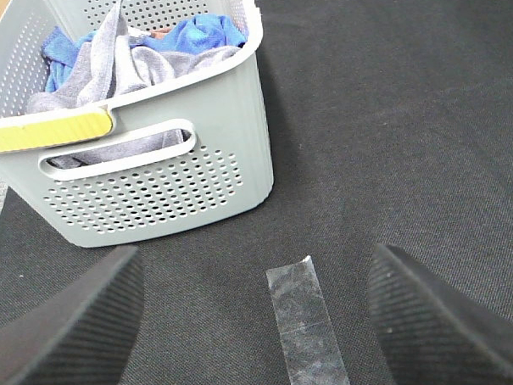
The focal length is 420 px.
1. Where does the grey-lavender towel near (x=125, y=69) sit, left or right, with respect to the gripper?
left
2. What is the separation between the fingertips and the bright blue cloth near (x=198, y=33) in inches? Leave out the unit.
17.2
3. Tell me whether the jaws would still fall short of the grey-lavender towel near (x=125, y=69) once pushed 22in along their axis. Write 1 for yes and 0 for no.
0
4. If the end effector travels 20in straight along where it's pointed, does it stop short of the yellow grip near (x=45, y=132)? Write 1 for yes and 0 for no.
0
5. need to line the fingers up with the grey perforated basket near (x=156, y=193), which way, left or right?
left
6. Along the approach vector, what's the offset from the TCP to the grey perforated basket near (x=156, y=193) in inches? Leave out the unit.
9.4
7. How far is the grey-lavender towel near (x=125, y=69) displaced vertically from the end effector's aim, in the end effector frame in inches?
0.5 up
